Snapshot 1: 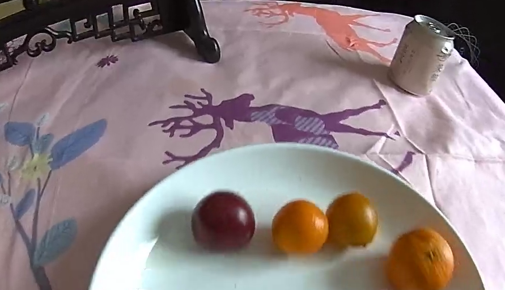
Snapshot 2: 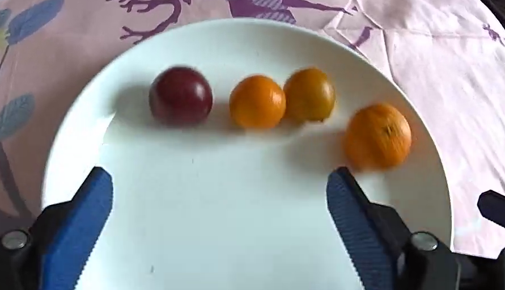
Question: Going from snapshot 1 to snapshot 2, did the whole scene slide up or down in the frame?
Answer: Up.

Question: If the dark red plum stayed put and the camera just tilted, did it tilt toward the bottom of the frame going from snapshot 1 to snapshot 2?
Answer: Yes.

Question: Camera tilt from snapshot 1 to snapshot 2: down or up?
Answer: Down.

